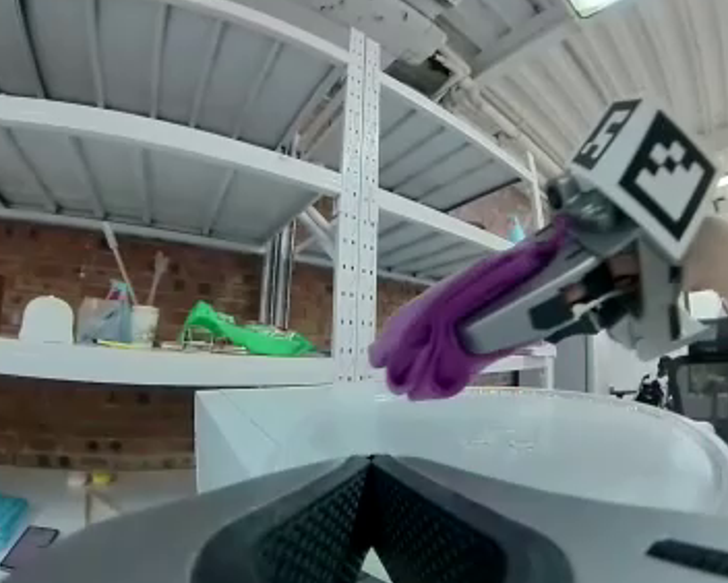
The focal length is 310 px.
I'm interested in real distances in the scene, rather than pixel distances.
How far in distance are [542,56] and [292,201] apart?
2092mm

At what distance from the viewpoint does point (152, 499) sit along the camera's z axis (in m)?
0.699

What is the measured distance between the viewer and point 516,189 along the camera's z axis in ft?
8.807

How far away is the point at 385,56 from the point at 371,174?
1.203 meters

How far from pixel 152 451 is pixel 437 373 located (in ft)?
3.916

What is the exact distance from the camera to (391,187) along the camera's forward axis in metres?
1.582

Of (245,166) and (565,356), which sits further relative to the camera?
(565,356)

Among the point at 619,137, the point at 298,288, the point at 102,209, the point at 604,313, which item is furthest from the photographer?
the point at 298,288

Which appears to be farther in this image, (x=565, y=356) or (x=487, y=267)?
(x=565, y=356)

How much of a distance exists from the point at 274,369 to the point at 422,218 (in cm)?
56.9

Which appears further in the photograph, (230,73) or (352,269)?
(230,73)

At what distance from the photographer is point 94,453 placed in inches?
31.48

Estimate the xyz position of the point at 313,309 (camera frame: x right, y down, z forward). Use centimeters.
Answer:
(-22.3, 7.6, 135.5)

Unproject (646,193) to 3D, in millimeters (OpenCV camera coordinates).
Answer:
(143, -52, 124)

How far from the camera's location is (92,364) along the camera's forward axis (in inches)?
15.30

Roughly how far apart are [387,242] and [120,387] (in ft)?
3.608

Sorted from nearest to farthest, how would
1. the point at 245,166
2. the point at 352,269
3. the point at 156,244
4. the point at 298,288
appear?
1. the point at 245,166
2. the point at 352,269
3. the point at 156,244
4. the point at 298,288

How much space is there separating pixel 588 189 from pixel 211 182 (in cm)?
78.0

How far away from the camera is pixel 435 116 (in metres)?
0.988

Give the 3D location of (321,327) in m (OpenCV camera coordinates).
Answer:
(-0.188, 0.160, 1.366)

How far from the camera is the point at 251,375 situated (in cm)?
53.7

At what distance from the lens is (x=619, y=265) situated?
15.4cm

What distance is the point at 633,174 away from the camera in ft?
0.407
